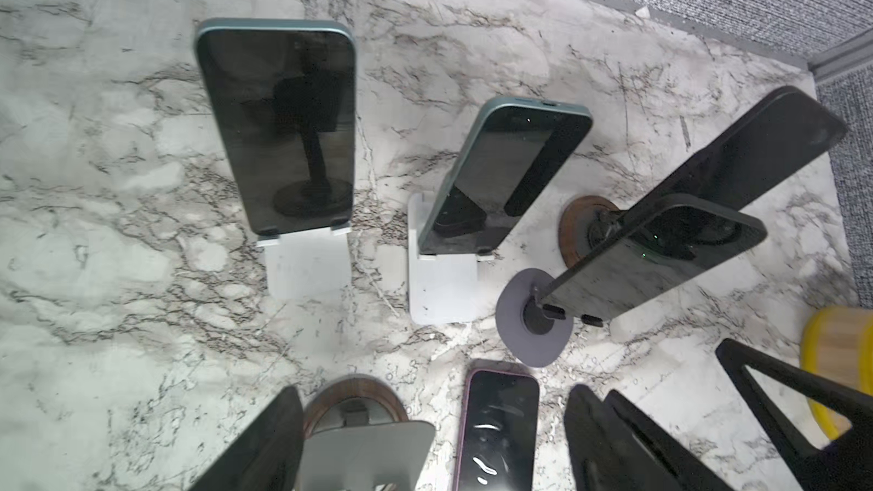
For it to be horizontally centred in the picture, the white stand at column 305, row 258 would have to travel to the right.
On the horizontal axis of the image, the gripper is positioned relative to the teal-edged phone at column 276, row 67 on the right.
Looking at the image, the white stand at column 305, row 258 is positioned relative to the teal-edged phone in this vertical direction: down.
